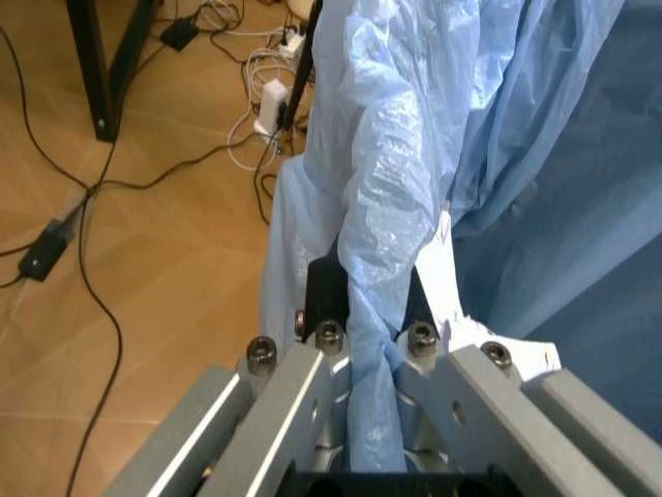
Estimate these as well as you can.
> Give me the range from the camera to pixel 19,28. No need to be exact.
I'd say 116 cm.
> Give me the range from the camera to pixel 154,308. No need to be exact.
I'd say 87 cm.
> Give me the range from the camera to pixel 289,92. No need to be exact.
I'd say 119 cm.
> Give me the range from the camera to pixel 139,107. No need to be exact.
I'd say 116 cm.
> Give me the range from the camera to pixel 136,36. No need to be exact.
I'd say 123 cm.
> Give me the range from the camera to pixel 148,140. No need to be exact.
I'd say 111 cm.
